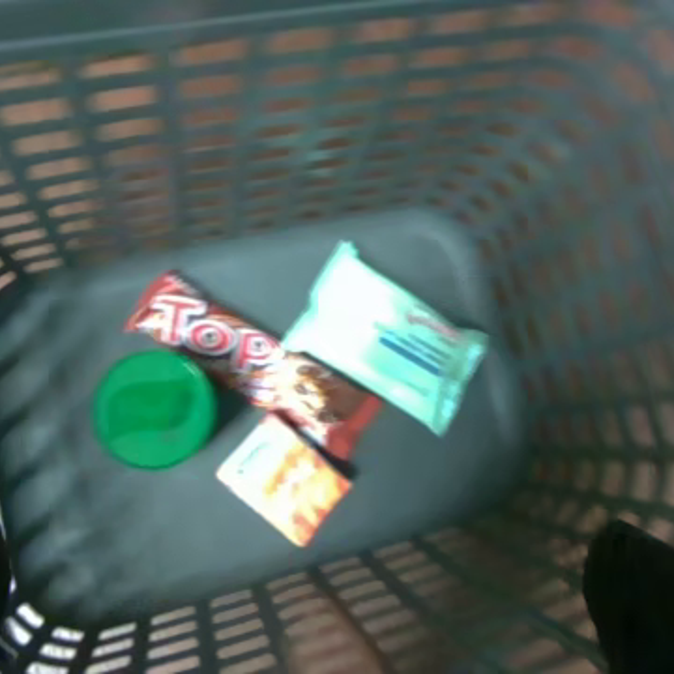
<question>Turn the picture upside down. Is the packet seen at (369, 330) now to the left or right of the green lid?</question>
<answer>Left</answer>
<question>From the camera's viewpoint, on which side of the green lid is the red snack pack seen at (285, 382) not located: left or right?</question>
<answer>Left</answer>
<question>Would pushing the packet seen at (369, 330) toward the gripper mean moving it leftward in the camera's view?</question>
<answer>Yes</answer>
